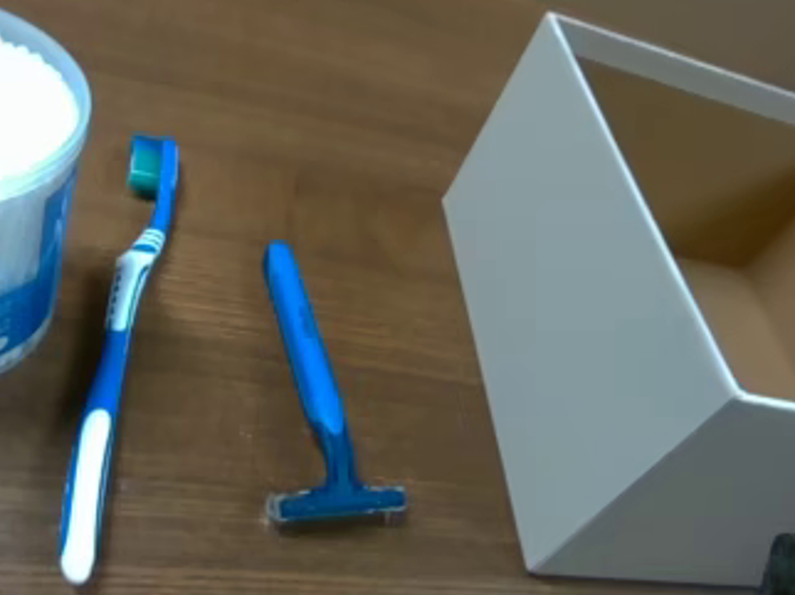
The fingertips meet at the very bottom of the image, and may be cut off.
sideways move needed to align with the square cream-white cardboard box @ (625, 388)? Round it. Use a full sentence.
Laterally, the square cream-white cardboard box @ (625, 388) lies away from the gripper tips by 7 centimeters right.
What depth would a depth sensor at the camera report for the square cream-white cardboard box @ (625, 388)? Round it. Use a full sentence.
The image puts the square cream-white cardboard box @ (625, 388) at a depth of 23 centimeters.
The slim blue plastic razor @ (307, 374): left or right of the hand? Use a full sentence.
Aligning the TCP with the slim blue plastic razor @ (307, 374) requires a shift to the left.
How far does the hand need to go straight ahead to be even with the slim blue plastic razor @ (307, 374)? Round it. Use a full sentence.
To be level with the slim blue plastic razor @ (307, 374), the gripper must still advance 16 centimeters.
